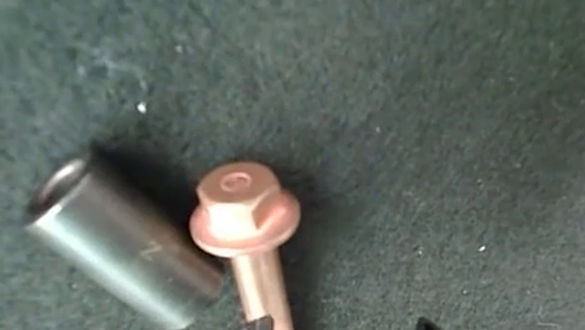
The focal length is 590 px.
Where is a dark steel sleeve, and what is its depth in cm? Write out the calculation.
Location: (92, 218)
Edge pixels: (45, 181), (198, 303)
Apparent size = √((198 - 45)² + (303 - 181)²) = 196 px
Physical size ≈ 3.9 cm
Depth = focal length × physical size / apparent size = 590 × 3.9 / 196 = 11.7 cm
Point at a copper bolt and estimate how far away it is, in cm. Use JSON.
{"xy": [240, 234], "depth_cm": 11.7}
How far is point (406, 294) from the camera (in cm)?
14.6
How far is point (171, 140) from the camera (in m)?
0.110
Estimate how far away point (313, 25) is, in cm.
10.2
